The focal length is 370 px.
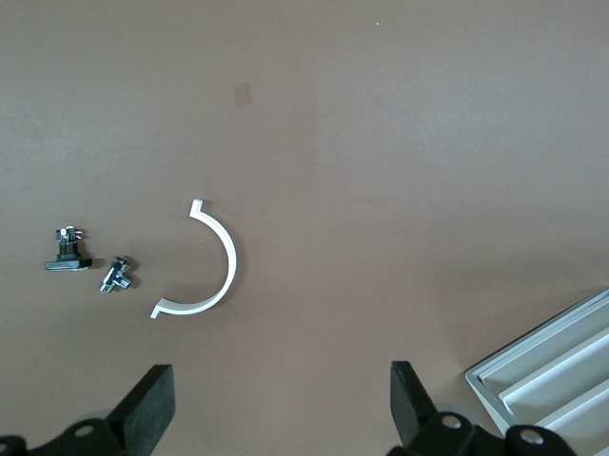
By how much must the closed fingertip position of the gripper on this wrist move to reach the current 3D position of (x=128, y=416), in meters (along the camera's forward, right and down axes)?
(-0.050, -0.045, -0.004)

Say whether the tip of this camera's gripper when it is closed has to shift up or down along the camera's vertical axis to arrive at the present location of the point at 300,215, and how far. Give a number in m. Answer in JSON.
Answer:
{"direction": "up", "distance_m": 0.088}

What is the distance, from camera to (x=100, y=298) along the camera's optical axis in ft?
1.85

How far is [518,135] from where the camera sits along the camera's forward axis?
1.787 ft

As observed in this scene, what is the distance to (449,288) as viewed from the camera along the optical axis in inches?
22.88

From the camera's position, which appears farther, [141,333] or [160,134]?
[141,333]

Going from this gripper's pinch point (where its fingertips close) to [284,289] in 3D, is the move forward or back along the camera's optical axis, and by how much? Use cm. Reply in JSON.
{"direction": "forward", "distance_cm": 40.8}

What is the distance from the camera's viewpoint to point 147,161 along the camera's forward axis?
533mm

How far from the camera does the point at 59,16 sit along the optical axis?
49.7 cm

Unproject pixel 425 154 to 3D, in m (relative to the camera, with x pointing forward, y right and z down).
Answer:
(0.545, 0.175, -0.115)

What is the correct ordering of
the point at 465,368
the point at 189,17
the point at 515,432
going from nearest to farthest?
the point at 515,432 < the point at 189,17 < the point at 465,368

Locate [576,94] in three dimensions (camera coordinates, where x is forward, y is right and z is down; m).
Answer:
(0.538, 0.395, -0.203)

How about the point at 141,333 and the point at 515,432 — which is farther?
the point at 141,333

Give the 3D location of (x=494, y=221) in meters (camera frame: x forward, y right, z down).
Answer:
(0.566, 0.288, -0.016)

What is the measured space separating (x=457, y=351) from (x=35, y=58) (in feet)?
2.51

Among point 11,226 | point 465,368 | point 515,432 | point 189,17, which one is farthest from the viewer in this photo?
point 465,368

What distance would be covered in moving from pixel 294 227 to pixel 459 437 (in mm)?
467

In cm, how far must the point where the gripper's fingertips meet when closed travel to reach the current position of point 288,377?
46.7

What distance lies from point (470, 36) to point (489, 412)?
0.57 metres

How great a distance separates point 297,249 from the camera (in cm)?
56.2

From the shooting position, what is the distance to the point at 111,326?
572 millimetres

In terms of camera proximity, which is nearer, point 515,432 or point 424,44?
point 515,432

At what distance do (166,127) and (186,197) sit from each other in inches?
4.02

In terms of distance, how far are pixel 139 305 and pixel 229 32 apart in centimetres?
42.4

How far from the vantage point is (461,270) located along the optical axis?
1.893 feet

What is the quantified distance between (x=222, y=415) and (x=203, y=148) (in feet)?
1.41

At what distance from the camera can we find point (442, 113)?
0.54m
